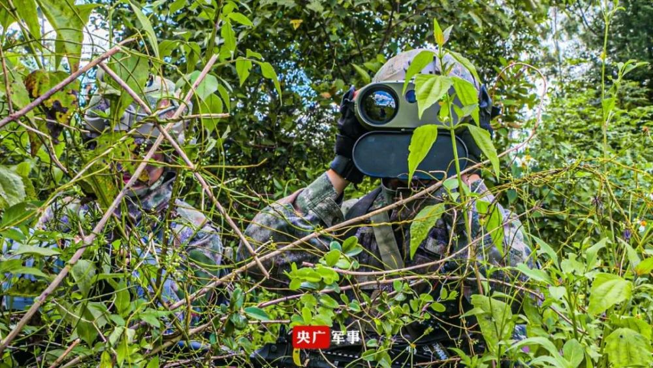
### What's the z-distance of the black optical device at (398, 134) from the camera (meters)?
around 1.840 m

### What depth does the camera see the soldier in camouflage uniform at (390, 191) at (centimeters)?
around 199.8 cm

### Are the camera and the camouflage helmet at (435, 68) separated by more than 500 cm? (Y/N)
N

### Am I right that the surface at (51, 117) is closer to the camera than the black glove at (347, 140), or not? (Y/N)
Y

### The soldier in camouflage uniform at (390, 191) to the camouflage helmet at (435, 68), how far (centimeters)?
around 26.3 cm

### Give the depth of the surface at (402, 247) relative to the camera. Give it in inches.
around 79.4 in

